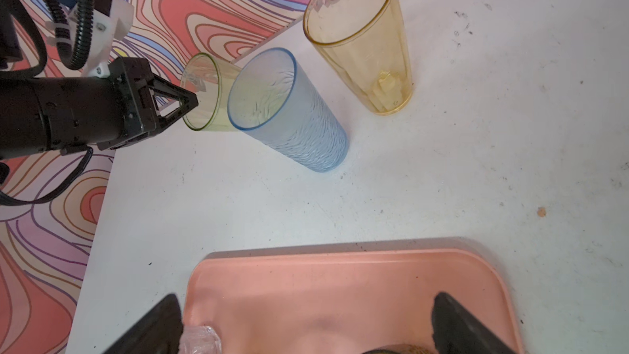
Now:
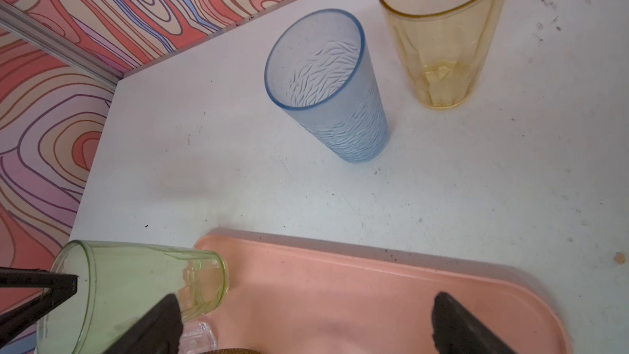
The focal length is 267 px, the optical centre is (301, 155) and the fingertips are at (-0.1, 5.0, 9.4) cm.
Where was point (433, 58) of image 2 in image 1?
[364, 73]
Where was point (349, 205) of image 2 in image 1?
[322, 209]
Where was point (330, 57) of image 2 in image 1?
[284, 85]
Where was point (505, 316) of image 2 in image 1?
[458, 281]
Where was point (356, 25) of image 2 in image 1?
[290, 56]
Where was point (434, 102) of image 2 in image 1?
[379, 109]
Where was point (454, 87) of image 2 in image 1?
[391, 93]
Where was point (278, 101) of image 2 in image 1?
[239, 126]
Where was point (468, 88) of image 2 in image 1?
[403, 92]
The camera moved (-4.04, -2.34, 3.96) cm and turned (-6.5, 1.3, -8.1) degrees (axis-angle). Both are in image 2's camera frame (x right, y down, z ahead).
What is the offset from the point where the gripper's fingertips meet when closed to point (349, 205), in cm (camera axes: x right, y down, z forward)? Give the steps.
Same point in image 1: (322, 209)
Lens distortion: small
Without the rotation = (322, 209) rotated by (6.5, -1.3, 8.1) degrees = (310, 180)
Parallax in x = 310 - 349 = -39 px
Pixels from centre = 310 - 301 = 9 px
Depth = (focal length · move right - pixels from centre · move ahead) / parallax = (267 · (-4.04) - 9 · 3.96) / (-39) = (-1078.68 - 35.64) / (-39) = -1114.32 / (-39) = 28.6 cm
Right of the camera ≈ 5.1 cm
Down from the camera ≈ 5.0 cm
Offset = (right, down, depth) - fingertips = (5.1, 5.0, 28.6) - (-0.1, 5.0, 9.4) = (5.2, 0.0, 19.2) cm
Between the fingers? no
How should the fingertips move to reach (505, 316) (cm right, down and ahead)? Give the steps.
Same point in image 1: (458, 281)
Lens distortion: small
Without the rotation = (458, 281) rotated by (6.5, -1.3, 8.1) degrees = (427, 263)
Parallax in x = 427 - 505 = -78 px
Pixels from centre = 427 - 301 = 126 px
Depth = (focal length · move right - pixels from centre · move ahead) / parallax = (267 · (-4.04) - 126 · 3.96) / (-78) = (-1078.68 - 498.96) / (-78) = -1577.64 / (-78) = 20.2 cm
Right of the camera ≈ 15.5 cm
Down from the camera ≈ 11.4 cm
Offset = (right, down, depth) - fingertips = (15.5, 11.4, 20.2) - (-0.1, 5.0, 9.4) = (15.6, 6.4, 10.8) cm
Between the fingers? no
